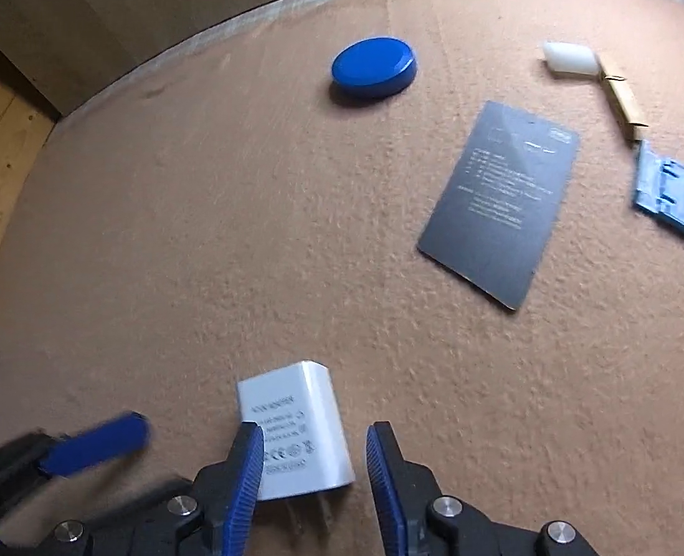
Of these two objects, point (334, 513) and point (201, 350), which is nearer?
point (334, 513)

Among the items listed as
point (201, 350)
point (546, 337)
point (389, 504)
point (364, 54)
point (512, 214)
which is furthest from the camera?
point (364, 54)

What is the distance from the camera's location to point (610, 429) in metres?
0.106

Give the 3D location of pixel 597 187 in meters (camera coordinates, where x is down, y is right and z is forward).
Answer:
(-0.044, 0.112, 0.140)

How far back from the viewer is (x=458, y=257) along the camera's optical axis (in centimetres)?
14.9

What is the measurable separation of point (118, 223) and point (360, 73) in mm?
191

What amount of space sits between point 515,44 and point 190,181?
8.62 inches

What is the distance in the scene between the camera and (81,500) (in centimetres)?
17.0

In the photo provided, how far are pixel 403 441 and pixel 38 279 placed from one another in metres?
0.339

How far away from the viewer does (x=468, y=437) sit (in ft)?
0.406

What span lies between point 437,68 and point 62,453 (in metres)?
0.280

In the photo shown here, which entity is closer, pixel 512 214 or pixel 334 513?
pixel 334 513

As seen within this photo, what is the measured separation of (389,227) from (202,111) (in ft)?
0.600

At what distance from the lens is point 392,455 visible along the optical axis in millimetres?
95

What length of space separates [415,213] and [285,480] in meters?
0.118

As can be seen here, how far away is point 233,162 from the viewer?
21.8 centimetres

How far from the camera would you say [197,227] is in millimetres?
208

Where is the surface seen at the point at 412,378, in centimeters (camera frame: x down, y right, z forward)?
(3.7, 2.7, 13.9)

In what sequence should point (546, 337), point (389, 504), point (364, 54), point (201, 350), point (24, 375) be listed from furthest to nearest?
point (24, 375), point (364, 54), point (201, 350), point (546, 337), point (389, 504)

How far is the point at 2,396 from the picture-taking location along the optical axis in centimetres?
24.6

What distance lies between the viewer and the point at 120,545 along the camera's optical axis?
54 mm

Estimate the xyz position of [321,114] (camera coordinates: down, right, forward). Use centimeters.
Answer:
(-9.5, -1.0, 20.8)

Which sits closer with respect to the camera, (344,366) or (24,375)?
(344,366)
